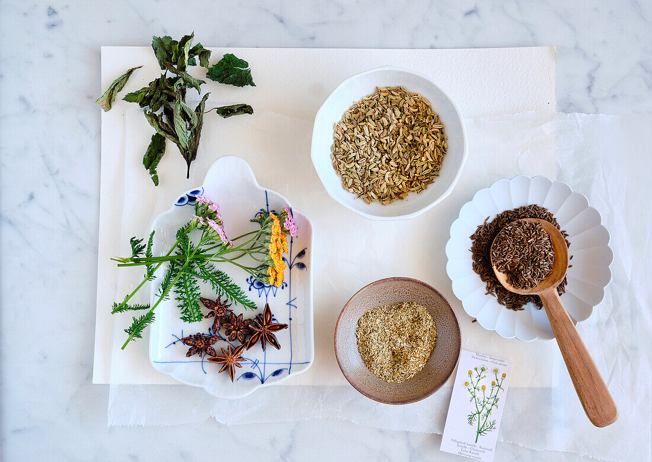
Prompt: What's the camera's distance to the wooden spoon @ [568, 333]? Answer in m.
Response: Approx. 0.468 m.

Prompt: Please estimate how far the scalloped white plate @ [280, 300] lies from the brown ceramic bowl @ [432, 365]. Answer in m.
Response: Approx. 0.145 m.

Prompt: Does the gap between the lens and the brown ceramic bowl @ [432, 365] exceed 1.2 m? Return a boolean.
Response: False

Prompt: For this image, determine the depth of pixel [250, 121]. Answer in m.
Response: Approx. 0.508 m.

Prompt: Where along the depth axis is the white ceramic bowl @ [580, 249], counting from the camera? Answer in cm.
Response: Approx. 49.7 cm.

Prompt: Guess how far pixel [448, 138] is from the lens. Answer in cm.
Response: Approx. 48.4 cm.

